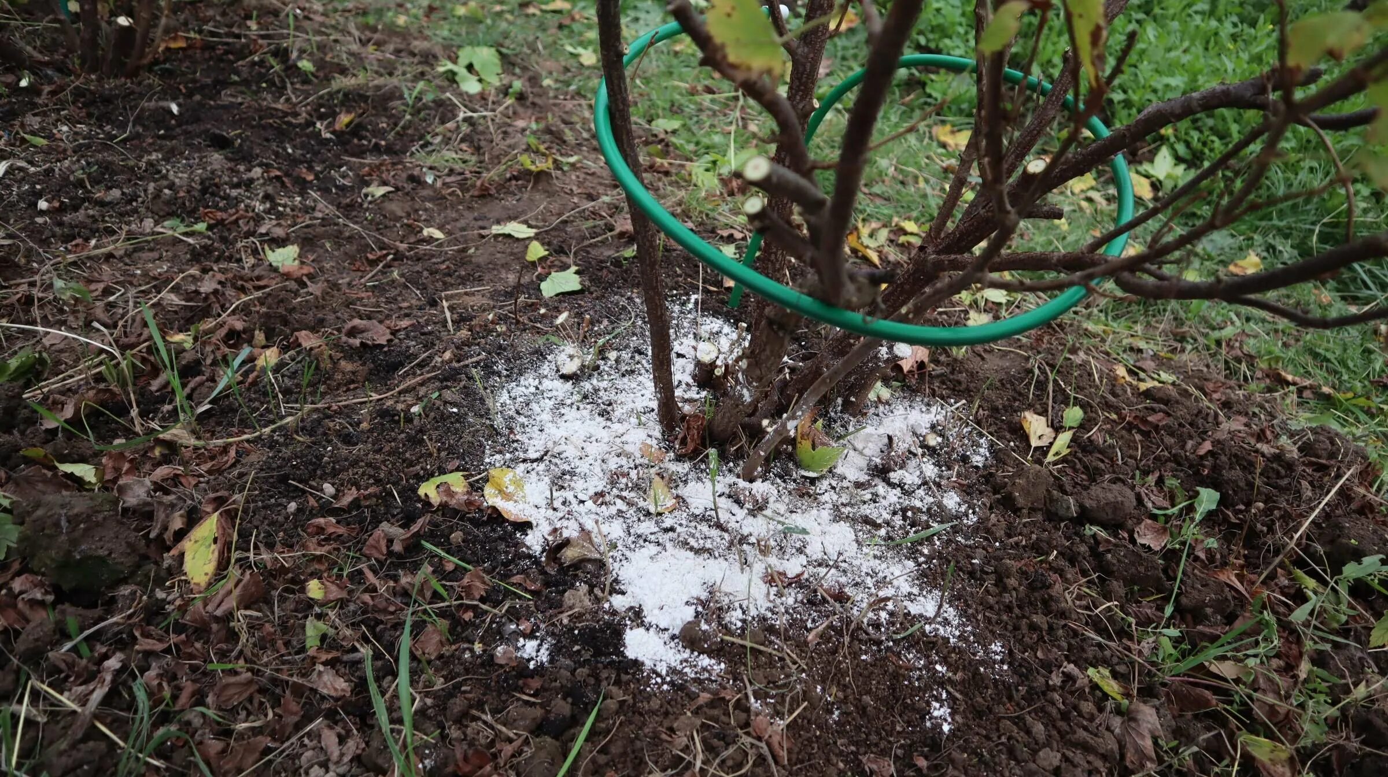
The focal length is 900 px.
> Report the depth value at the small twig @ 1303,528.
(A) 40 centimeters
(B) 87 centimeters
B
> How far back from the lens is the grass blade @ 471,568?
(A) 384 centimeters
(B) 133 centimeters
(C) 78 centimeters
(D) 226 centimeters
C
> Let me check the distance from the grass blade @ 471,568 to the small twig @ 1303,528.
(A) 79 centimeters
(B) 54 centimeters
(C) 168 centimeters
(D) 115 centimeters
A
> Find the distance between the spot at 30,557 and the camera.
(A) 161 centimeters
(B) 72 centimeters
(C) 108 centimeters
B
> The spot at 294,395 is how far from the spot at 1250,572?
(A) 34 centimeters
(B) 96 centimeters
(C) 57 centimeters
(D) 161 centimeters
B
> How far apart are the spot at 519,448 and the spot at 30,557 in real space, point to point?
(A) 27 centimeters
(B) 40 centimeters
B
